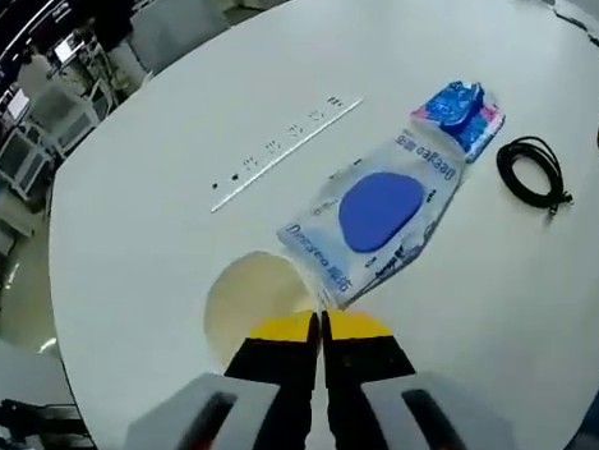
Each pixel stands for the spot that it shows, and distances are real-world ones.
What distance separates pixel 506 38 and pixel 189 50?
1.379 meters

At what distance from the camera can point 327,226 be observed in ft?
0.956

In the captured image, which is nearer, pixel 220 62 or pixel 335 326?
pixel 335 326

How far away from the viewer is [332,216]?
295 millimetres

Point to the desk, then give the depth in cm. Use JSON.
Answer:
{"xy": [197, 67], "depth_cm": 59.3}

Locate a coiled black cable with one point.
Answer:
[531, 171]

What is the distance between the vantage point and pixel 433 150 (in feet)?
0.957

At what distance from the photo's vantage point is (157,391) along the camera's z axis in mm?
265

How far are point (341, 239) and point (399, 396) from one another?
0.751 feet

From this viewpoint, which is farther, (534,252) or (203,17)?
(203,17)

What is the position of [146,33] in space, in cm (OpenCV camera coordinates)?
(-81.0, -91.9, 94.1)

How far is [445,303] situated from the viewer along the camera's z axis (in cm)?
23.8

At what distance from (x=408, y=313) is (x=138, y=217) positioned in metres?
0.418

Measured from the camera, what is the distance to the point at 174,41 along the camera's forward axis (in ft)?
3.396

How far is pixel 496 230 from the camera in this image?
24.9 cm

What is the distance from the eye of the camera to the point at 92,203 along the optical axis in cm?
46.0

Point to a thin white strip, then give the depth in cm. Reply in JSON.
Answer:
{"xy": [288, 152], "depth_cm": 37.2}

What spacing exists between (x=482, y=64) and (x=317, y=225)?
0.455 metres

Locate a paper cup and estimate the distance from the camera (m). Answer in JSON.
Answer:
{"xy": [248, 294], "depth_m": 0.142}

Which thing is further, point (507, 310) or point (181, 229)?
point (181, 229)

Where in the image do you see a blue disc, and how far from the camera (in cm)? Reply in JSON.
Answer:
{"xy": [373, 215], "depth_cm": 28.5}

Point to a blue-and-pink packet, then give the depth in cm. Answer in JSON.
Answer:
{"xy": [461, 118], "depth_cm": 29.4}

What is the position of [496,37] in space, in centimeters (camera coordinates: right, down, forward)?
(46.6, -43.3, 39.4)
